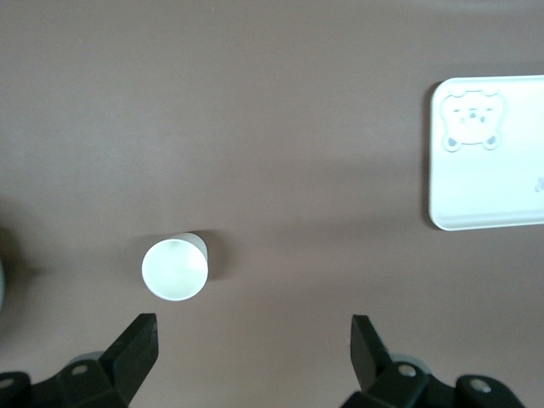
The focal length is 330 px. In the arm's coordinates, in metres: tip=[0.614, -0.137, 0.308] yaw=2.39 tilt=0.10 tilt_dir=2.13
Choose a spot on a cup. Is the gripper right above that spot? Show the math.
Cup: pixel (174, 263)
Spot straight below the gripper: (247, 226)
Error right in the image ≈ -0.091 m
Error up in the image ≈ -0.030 m
Image right, in the arm's axes = (cos(yaw), sin(yaw)) = (cos(2.39), sin(2.39)) = (-0.731, 0.683)
Image up, in the arm's axes = (-sin(yaw), cos(yaw)) = (-0.683, -0.731)
Move = error right × image right + error up × image up = -0.091 × (-0.731, 0.683) + (-0.030) × (-0.683, -0.731) = (0.087, -0.040) m
New position = tip + move = (0.614, -0.137) + (0.087, -0.040) = (0.701, -0.177) m
Length of the move = √(0.087² + (-0.040)²) = 0.096 m
Lined up (within 0.02 m)? 0.096 ≥ 0.02, so no
